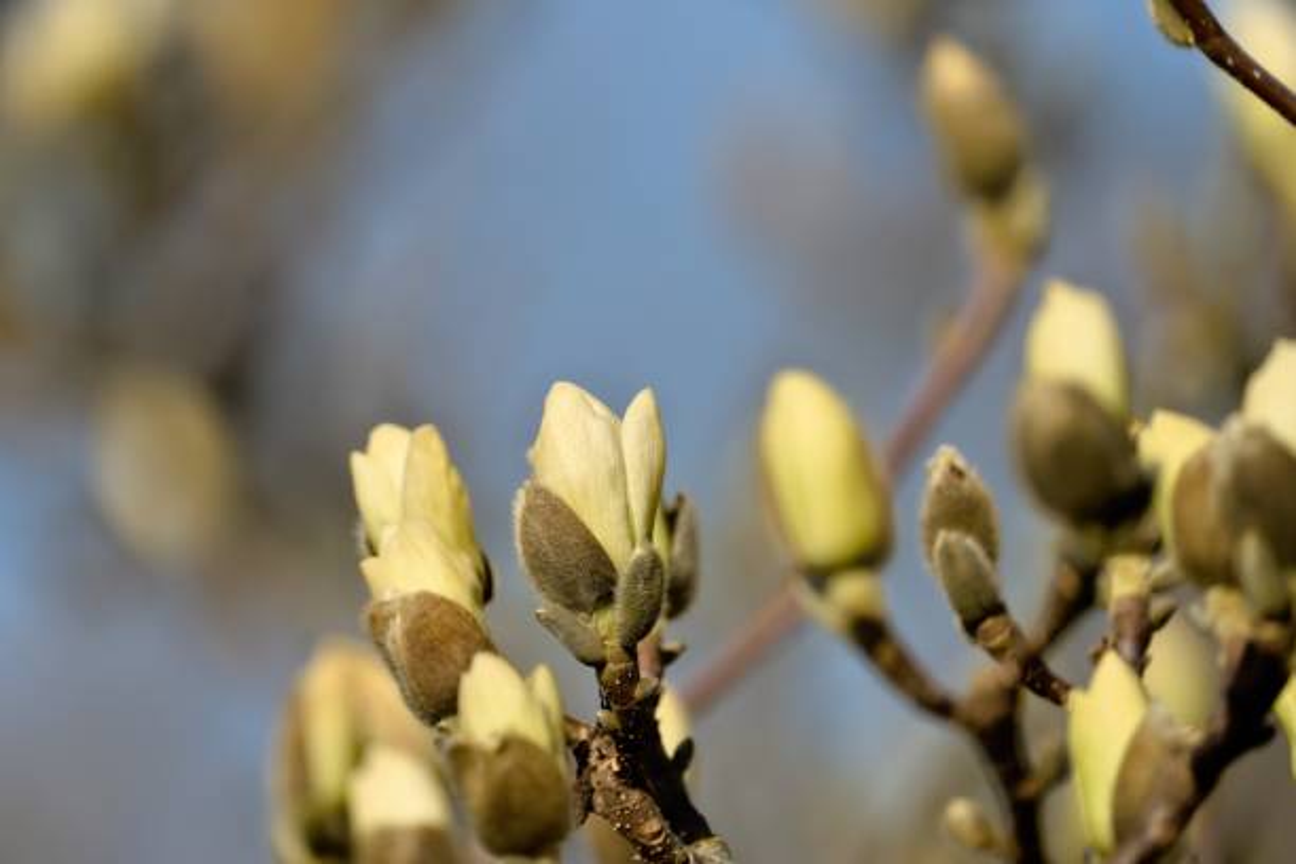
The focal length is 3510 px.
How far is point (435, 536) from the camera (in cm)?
41.3
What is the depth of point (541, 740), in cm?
39.1
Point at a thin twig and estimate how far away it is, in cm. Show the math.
Location: (898, 460)
Endpoints: (699, 714), (1017, 265)
Size in the image = sqrt((1017 - 699)^2 + (714 - 265)^2) = 550 px
Actual size ≈ 8.9 cm
Depth = focal length * actual size / size in the image = 3510 * 8.9 / 550 = 56.8 cm
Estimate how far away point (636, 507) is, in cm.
41.4
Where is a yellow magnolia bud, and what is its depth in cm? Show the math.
Location: (822, 475)
Endpoints: (784, 371), (852, 564)
Size in the image = sqrt((852 - 784)^2 + (564 - 371)^2) = 205 px
Actual size ≈ 2.6 cm
Depth = focal length * actual size / size in the image = 3510 * 2.6 / 205 = 44.5 cm
